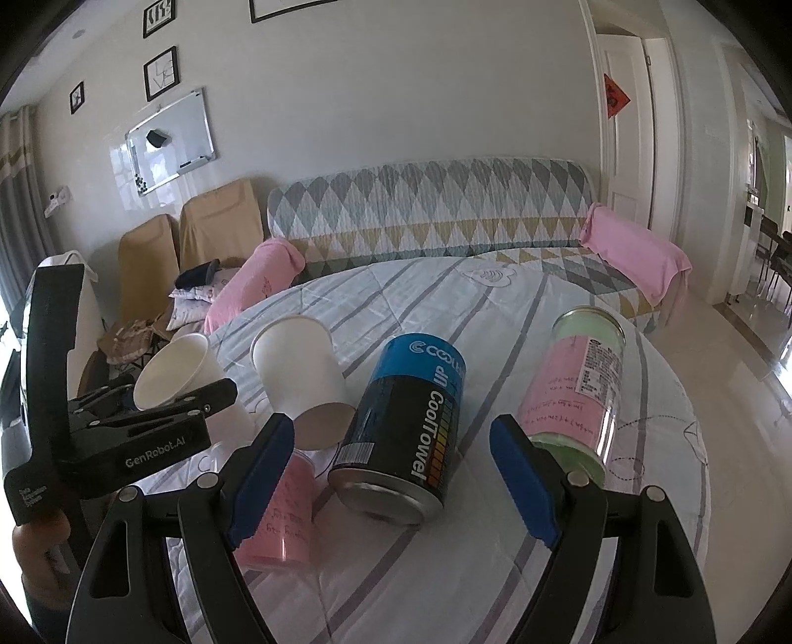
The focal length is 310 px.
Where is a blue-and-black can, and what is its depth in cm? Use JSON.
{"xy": [394, 457], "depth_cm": 13.9}
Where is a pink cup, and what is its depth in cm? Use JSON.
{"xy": [281, 540], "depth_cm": 12.1}
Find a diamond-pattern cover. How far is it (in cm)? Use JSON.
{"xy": [469, 206], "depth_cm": 123.3}
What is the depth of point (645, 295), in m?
0.87
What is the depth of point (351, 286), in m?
0.41
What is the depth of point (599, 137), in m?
1.17
